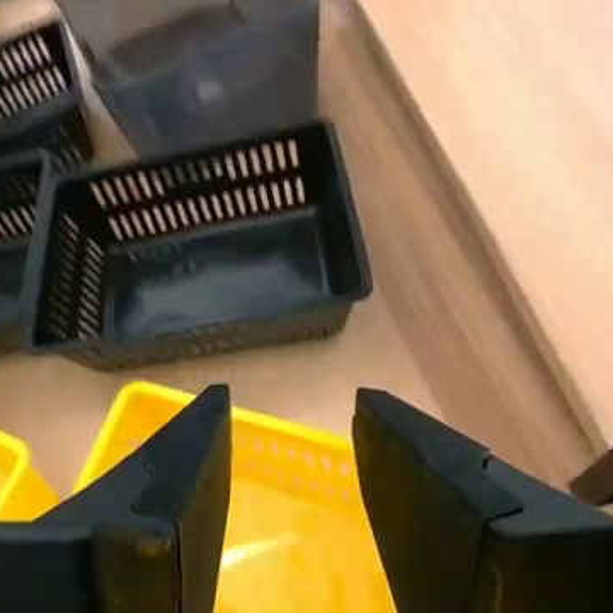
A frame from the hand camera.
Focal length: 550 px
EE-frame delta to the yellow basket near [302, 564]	1.2 cm right, then 12.3 cm down, then 8.0 cm forward.
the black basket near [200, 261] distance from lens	31.6 cm.
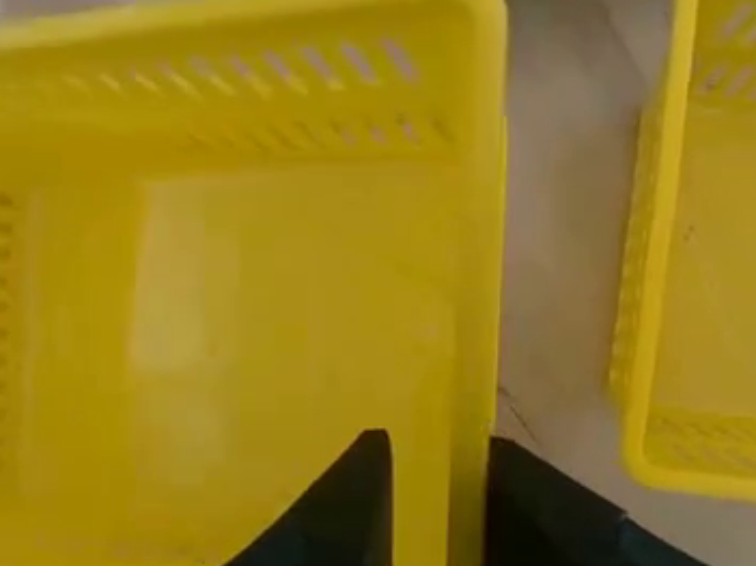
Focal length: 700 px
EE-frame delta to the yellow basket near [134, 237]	7.8 cm left, then 1.3 cm up, then 9.5 cm forward.
